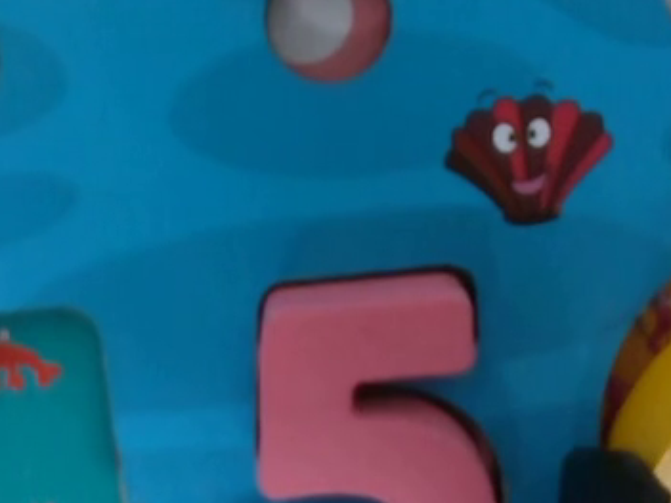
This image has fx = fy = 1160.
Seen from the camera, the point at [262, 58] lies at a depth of 5 inches.
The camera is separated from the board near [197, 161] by 5 inches.
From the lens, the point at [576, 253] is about 5 inches away.
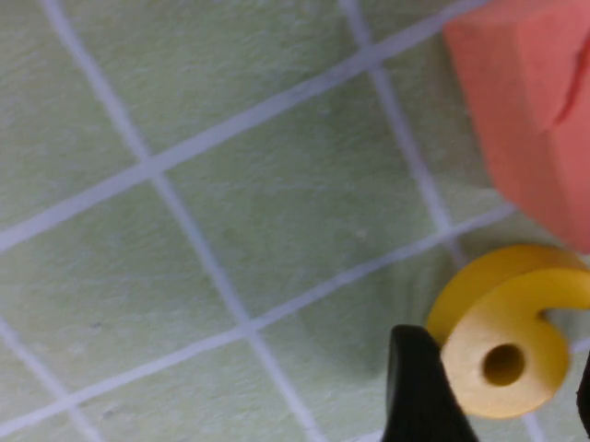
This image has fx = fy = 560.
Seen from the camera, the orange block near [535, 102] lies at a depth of 3 inches.
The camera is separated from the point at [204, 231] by 5 inches.
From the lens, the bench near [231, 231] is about 5 inches away.
